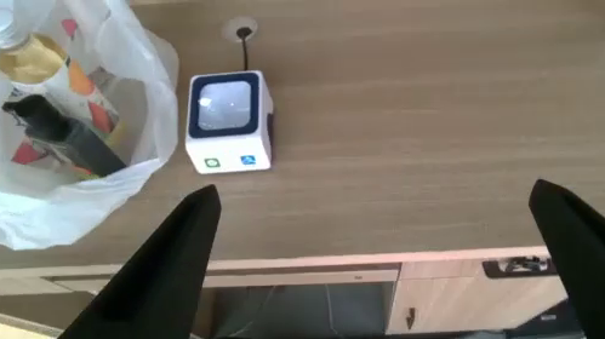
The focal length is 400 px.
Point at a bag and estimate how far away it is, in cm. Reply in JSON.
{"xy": [36, 210], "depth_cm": 39.9}
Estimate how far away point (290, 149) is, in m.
0.52
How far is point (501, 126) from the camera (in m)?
0.52
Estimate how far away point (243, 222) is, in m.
0.48
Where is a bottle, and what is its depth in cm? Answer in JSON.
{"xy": [80, 149], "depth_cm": 44.1}
